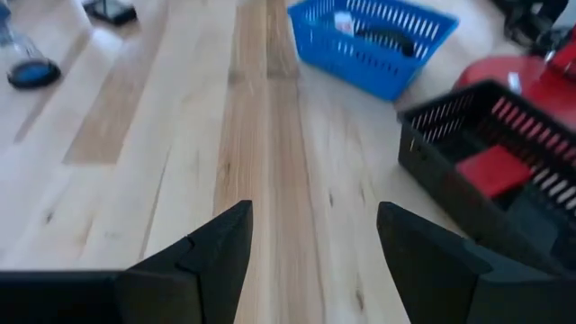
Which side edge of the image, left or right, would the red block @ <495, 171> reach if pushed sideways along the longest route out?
left
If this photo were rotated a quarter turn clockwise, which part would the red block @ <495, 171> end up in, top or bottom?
bottom
